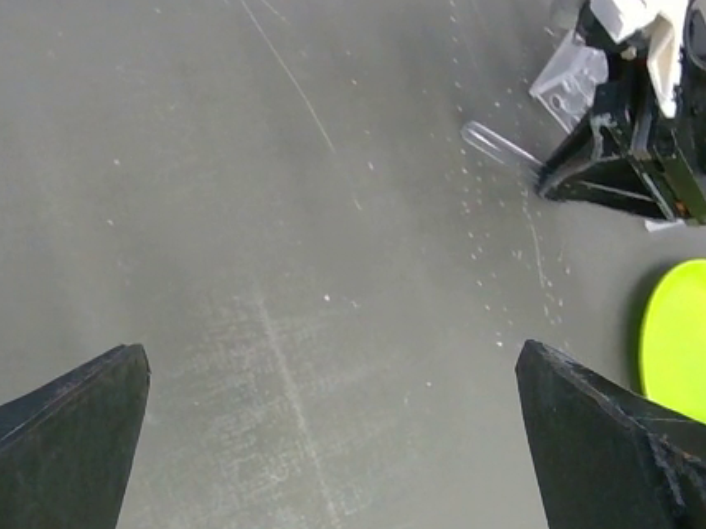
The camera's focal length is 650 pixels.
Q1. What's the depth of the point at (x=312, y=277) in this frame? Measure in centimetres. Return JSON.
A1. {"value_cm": 32.0}

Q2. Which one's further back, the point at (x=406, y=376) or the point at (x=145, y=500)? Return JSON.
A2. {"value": "point at (x=406, y=376)"}

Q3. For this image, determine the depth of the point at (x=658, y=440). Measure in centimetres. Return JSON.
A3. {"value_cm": 8.9}

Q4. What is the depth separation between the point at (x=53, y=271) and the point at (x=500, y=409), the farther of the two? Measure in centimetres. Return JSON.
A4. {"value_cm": 9.9}

